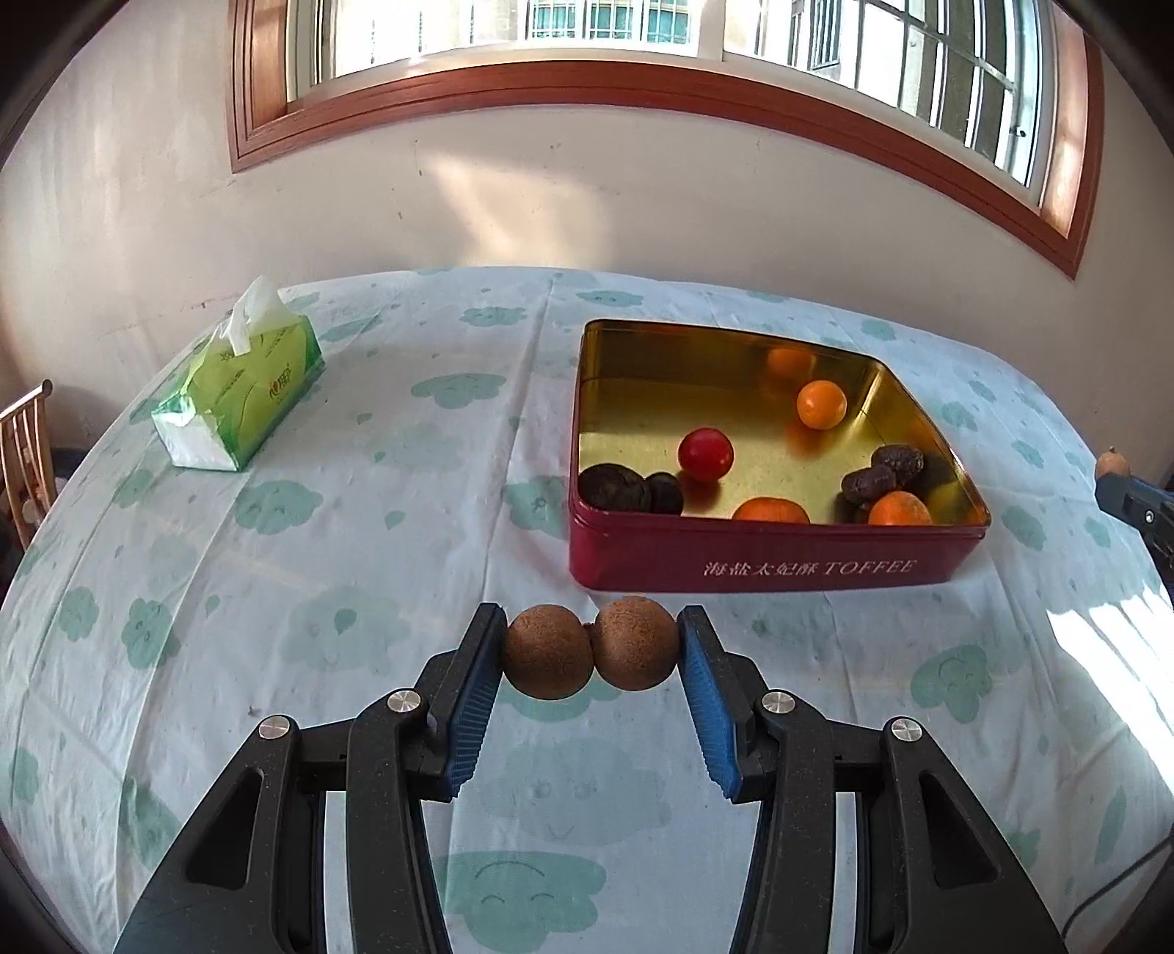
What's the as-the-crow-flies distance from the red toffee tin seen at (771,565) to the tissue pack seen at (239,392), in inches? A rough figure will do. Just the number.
13
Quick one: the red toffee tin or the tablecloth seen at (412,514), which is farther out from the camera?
tablecloth
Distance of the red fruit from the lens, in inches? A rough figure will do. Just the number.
9
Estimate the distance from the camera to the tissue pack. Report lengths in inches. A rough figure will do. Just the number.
9
